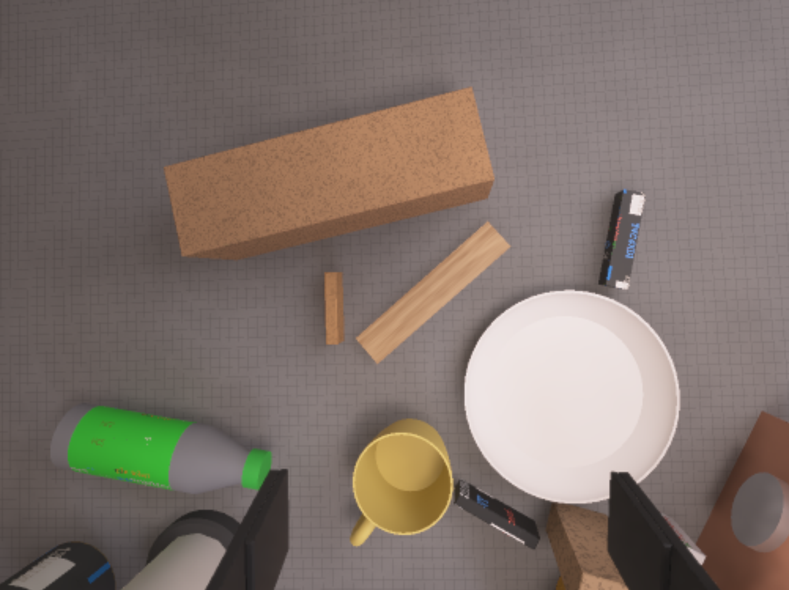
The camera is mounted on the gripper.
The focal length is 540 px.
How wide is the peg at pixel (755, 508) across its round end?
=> 51 mm.
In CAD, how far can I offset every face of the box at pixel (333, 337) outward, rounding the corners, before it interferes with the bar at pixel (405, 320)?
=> 11 mm.
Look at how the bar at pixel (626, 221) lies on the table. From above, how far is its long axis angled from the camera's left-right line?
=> 79 degrees.
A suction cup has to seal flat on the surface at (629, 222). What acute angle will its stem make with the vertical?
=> 0 degrees.
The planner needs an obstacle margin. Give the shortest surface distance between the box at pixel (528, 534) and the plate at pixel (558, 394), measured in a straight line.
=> 23 mm.
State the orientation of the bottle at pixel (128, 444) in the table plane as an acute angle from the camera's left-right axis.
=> 8 degrees.
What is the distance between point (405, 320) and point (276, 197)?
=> 152 mm.
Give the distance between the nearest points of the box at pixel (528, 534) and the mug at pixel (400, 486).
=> 11 mm.
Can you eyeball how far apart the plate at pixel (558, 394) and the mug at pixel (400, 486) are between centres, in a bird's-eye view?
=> 140 mm.
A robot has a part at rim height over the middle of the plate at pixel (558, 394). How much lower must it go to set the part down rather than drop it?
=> 18 mm.
